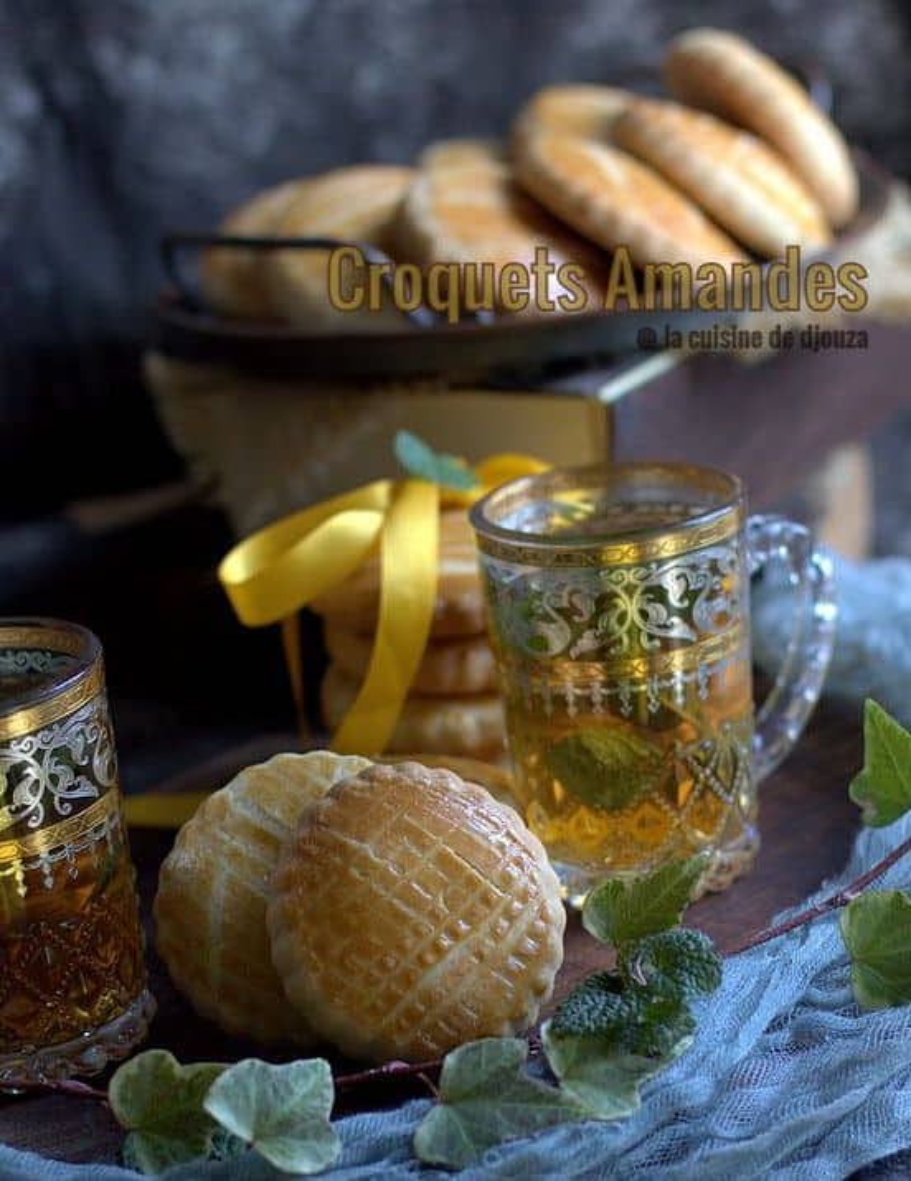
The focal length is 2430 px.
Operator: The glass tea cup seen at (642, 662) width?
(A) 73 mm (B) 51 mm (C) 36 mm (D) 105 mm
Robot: A
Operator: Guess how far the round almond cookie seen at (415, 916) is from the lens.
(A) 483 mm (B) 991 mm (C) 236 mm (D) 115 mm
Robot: A
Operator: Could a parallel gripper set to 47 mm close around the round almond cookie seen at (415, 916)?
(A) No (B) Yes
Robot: A
